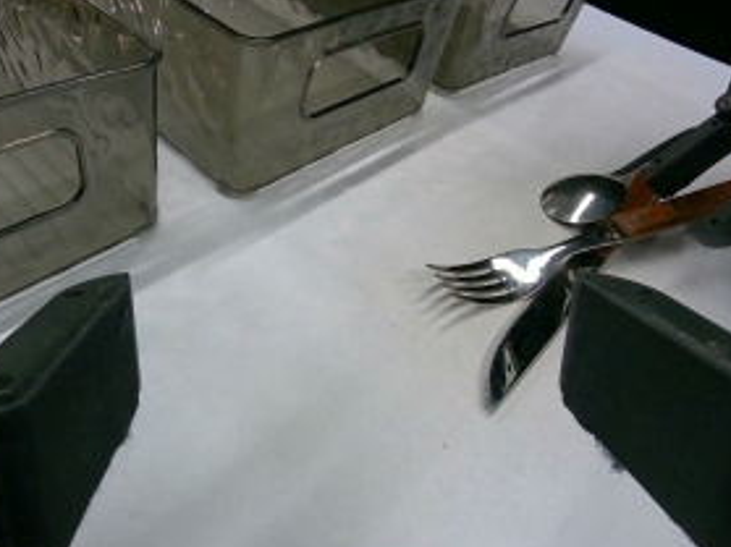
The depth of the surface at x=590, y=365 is 9.3 centimeters.
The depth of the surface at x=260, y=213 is 25.0 centimeters.
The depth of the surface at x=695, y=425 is 7.6 centimeters.
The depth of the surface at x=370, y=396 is 20.0 centimeters.
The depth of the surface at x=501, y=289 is 25.4 centimeters.
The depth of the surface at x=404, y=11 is 25.9 centimeters.
